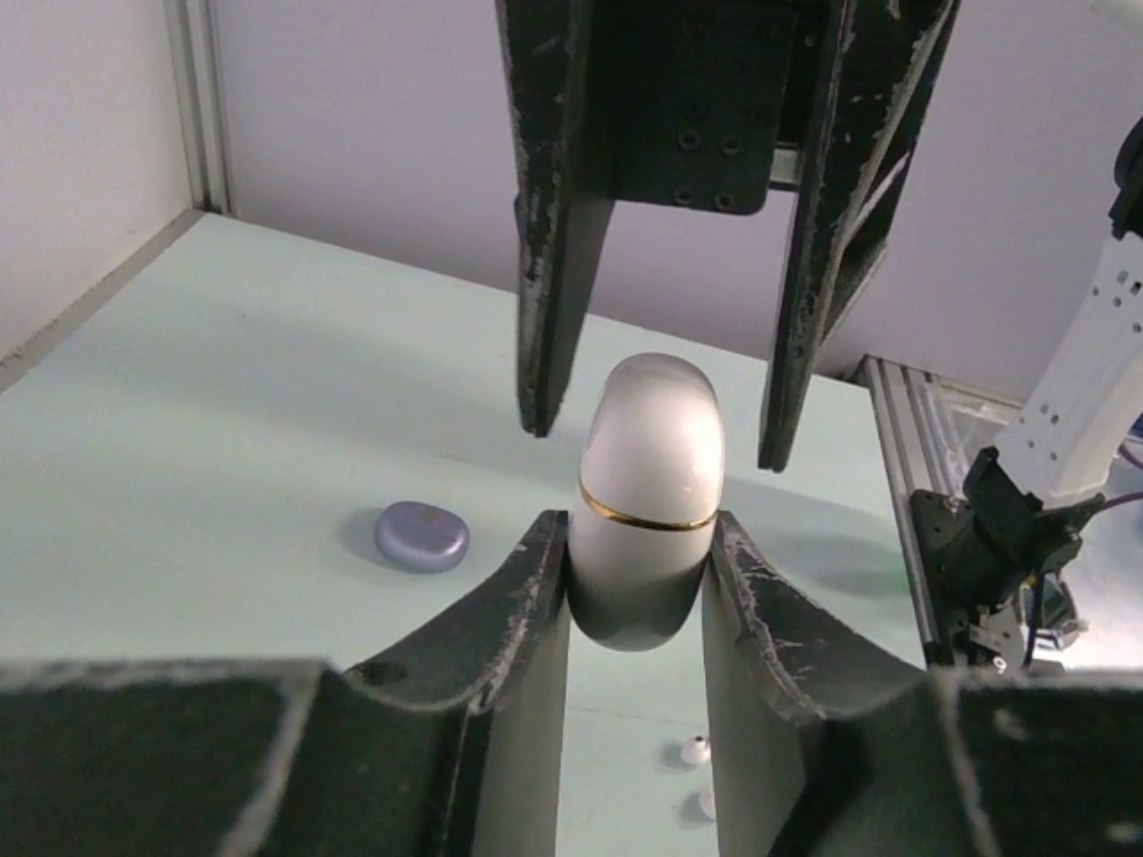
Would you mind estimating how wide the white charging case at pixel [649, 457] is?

22 mm

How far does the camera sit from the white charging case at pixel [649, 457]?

115 mm

